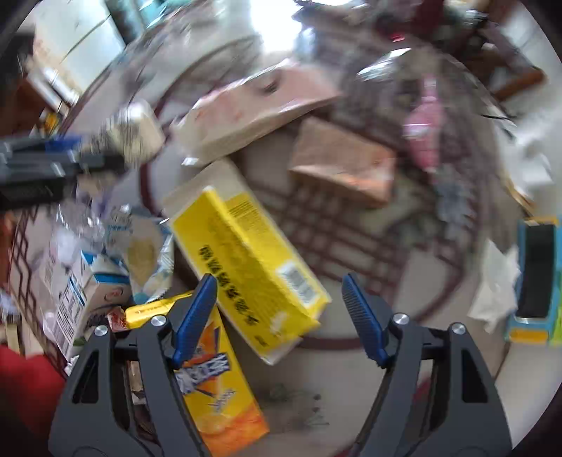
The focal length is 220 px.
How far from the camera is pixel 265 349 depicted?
0.375ft

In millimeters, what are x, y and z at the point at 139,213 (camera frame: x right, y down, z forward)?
(-110, -6, 143)

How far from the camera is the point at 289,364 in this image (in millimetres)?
153

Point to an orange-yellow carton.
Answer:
(217, 393)

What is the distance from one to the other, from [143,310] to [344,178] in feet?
0.574

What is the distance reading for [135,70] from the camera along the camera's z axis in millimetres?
221

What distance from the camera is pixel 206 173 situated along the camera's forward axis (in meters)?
0.170

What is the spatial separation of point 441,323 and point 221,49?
443 millimetres

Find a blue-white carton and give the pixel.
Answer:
(87, 291)

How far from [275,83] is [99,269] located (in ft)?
0.696

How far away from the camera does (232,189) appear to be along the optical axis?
0.555 feet

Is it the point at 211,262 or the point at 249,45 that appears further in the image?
the point at 249,45

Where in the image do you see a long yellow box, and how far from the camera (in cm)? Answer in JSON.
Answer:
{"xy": [246, 259], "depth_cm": 12.2}

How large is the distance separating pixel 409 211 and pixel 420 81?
0.802 feet

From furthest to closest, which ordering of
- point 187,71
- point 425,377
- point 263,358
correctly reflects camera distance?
point 187,71 → point 425,377 → point 263,358

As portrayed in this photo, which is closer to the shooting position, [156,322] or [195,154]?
[156,322]

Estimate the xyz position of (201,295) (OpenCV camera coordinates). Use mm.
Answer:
(-37, 36, 93)

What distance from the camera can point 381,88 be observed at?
0.225 m

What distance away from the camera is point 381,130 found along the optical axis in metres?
0.207

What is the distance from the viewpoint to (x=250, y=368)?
15.1 centimetres
